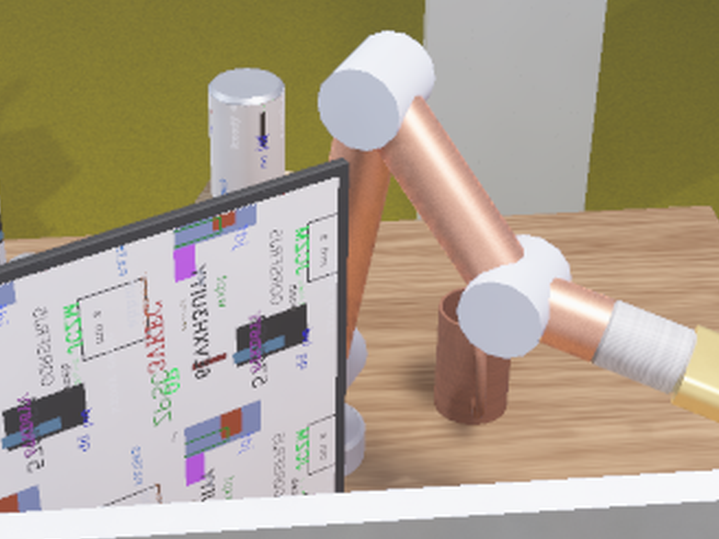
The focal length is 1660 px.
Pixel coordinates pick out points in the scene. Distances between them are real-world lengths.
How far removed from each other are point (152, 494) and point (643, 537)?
0.467 m

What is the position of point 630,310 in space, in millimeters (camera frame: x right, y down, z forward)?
(200, 30, 1239)

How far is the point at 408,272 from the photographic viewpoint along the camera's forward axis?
1734 mm

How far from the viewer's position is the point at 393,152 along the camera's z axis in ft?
4.080

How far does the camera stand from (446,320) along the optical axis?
1.475 metres

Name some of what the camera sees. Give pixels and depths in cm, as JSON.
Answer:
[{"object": "can", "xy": [246, 128], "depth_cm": 142.8}, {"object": "mug", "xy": [465, 371], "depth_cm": 148.7}]

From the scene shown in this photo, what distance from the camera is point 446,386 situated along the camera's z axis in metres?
1.509

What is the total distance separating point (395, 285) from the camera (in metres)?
1.712

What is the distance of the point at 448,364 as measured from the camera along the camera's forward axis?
149.5 cm

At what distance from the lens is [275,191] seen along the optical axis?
105.9 cm

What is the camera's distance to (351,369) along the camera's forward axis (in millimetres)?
1416

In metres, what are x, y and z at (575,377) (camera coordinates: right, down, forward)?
(0.205, 0.103, 1.583)
